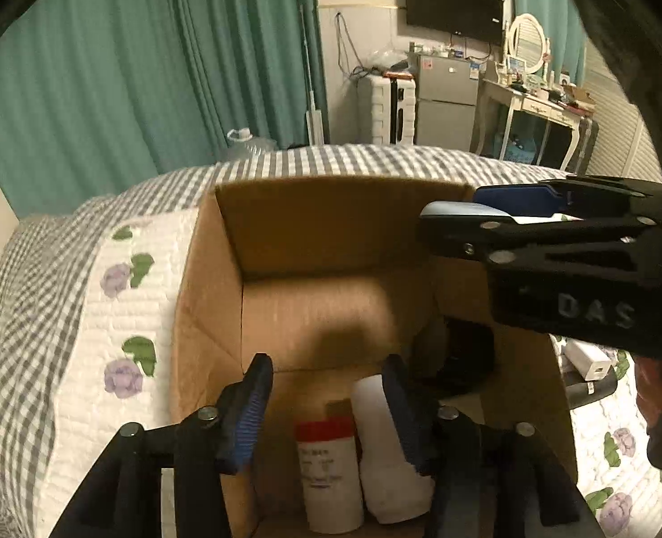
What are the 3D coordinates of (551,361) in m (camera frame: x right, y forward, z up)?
(0.118, 0.106, -0.046)

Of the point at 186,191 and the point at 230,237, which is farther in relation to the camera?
the point at 186,191

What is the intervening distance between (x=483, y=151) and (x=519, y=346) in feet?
7.12

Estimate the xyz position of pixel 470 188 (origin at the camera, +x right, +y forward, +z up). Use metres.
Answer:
(0.098, 0.171, 0.058)

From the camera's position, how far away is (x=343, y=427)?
0.14 m

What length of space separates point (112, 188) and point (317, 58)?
147.2 centimetres

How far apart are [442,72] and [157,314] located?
1721 mm

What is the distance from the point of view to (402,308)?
226 millimetres

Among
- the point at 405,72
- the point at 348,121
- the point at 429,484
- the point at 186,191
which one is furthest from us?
the point at 348,121

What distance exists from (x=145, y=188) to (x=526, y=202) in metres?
0.50

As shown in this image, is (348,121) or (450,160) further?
(348,121)

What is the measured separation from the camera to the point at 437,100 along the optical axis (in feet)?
4.32

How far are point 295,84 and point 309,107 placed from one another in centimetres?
20.8

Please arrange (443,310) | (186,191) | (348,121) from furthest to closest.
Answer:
1. (348,121)
2. (186,191)
3. (443,310)

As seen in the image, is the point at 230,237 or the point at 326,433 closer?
the point at 326,433

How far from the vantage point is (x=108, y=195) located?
42.2 centimetres

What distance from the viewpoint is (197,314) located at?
0.13 meters

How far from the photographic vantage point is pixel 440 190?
0.580 feet

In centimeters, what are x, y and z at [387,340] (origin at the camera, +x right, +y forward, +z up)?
(4.5, 21.0, -5.6)

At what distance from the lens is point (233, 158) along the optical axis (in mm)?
1309

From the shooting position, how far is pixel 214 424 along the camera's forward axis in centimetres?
6.9

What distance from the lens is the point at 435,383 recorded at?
160 mm

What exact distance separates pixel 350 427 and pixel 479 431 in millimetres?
96
